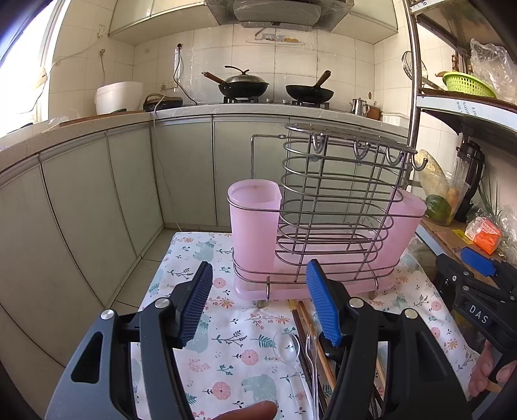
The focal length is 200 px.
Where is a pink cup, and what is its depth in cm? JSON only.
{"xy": [254, 229], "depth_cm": 22.3}
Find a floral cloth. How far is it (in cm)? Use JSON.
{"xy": [230, 366], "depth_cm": 18.3}
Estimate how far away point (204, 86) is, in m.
1.30
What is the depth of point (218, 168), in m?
1.05
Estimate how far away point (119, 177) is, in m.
0.74
